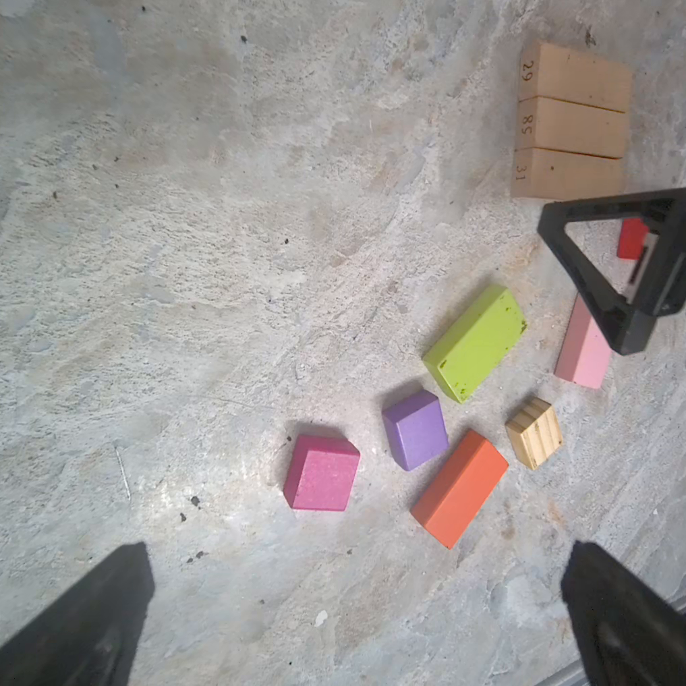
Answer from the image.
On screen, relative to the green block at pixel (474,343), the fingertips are lower.
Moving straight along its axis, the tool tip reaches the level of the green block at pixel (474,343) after 15 cm.
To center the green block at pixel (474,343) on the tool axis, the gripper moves 7 cm to the right and 4 cm down.
